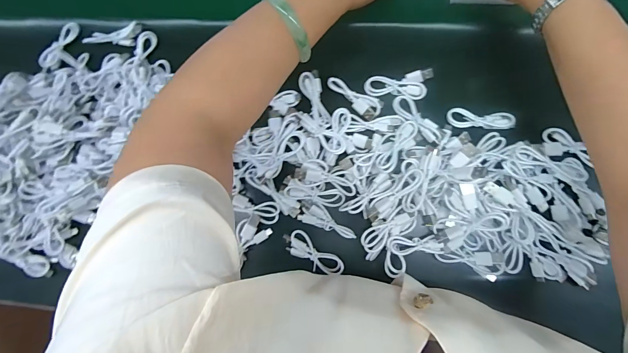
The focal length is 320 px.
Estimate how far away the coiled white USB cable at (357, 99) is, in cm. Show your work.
Edge pixels: (328, 78), (379, 113)
Physical size ≈ 7.3 cm
Apparent size = sqrt((379 - 328)^2 + (113 - 78)^2) = 62 px
Depth = focal length * physical size / apparent size = 320 * 7.3 / 62 = 37.7 cm
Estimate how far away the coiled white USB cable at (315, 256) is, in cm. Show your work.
Edge pixels: (285, 235), (337, 274)
Physical size ≈ 7.3 cm
Apparent size = sqrt((337 - 285)^2 + (274 - 235)^2) = 65 px
Depth = focal length * physical size / apparent size = 320 * 7.3 / 65 = 35.9 cm
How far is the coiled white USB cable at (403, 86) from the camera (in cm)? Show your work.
Edge pixels: (363, 87), (433, 76)
Physical size ≈ 8.3 cm
Apparent size = sqrt((433 - 363)^2 + (87 - 76)^2) = 71 px
Depth = focal length * physical size / apparent size = 320 * 8.3 / 71 = 37.4 cm
